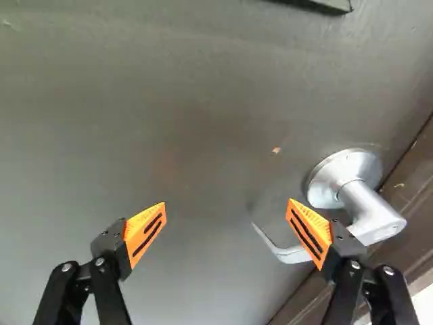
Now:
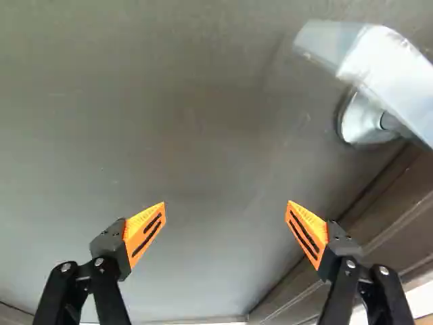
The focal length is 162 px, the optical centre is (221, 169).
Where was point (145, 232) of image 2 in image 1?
on the gripper
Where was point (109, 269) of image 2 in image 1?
on the gripper
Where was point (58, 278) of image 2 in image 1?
on the gripper
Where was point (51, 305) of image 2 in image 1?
on the gripper
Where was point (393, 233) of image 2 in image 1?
hidden
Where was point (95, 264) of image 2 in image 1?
on the gripper
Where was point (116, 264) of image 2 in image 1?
on the gripper
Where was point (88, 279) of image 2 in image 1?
on the gripper
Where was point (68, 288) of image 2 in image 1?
on the gripper
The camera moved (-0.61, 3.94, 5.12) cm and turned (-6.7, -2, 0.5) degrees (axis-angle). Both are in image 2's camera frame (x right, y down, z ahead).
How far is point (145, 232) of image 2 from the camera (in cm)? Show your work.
In image 1: it moves with the camera, so can't triangulate
Estimated depth ≈ 14.5 cm
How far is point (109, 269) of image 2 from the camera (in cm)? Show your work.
In image 1: it moves with the camera, so can't triangulate
Estimated depth ≈ 10.1 cm
